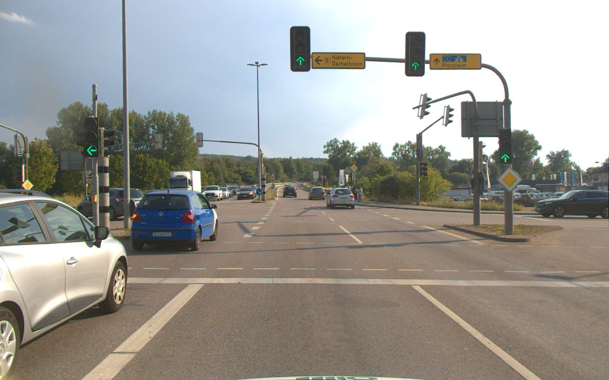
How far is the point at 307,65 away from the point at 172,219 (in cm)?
685

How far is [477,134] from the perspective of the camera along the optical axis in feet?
68.7

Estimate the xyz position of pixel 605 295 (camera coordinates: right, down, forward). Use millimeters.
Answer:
(4433, 1546, 7653)

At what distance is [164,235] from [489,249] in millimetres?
8276

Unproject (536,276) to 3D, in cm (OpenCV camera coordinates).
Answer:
(410, 155, 926)

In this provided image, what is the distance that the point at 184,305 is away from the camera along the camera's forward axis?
6.73 meters

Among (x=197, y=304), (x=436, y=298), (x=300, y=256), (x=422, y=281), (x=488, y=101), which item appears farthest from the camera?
(x=488, y=101)

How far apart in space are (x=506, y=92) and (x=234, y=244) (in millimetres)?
10189

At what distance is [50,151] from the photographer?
230ft

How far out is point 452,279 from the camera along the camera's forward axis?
28.9 ft

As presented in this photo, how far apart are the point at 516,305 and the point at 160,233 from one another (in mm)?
8015

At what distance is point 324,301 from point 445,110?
2885 centimetres

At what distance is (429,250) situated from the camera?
13.0m

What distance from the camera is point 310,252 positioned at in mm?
12303

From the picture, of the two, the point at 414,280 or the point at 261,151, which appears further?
the point at 261,151

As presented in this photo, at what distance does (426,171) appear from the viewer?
41211 mm

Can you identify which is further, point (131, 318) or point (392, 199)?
point (392, 199)

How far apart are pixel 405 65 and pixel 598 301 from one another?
10644mm

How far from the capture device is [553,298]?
24.1 ft

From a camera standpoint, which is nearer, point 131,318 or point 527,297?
point 131,318

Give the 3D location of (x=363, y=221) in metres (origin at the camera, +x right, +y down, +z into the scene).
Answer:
(2.49, 1.54, 23.82)

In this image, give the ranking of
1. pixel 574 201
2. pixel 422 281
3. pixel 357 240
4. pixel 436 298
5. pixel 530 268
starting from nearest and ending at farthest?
pixel 436 298
pixel 422 281
pixel 530 268
pixel 357 240
pixel 574 201

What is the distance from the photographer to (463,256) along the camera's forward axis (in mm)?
11925
